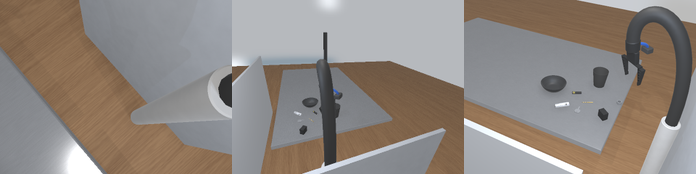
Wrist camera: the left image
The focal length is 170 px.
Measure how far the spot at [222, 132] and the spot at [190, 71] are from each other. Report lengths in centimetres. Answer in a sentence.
That's roughly 25.8 centimetres.

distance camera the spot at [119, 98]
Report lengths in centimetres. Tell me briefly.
105.2 centimetres, roughly.

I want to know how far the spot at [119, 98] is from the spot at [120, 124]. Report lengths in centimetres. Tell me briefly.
Close to 15.5 centimetres.

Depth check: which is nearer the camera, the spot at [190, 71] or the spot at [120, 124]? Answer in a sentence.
The spot at [190, 71] is closer.

